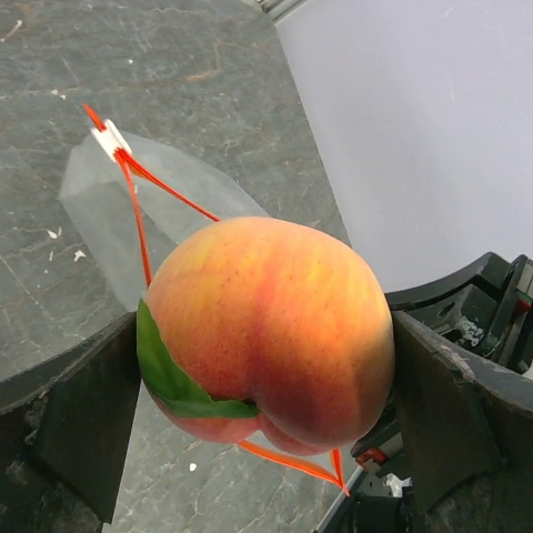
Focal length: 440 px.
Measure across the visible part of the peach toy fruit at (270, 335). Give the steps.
Actual size: about 6.2 cm
Endpoints: (160, 335), (392, 335)
Apparent size = 392 - 160 = 232 px
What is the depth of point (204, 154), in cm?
50.0
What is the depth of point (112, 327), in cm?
12.8
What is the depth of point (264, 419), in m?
0.111
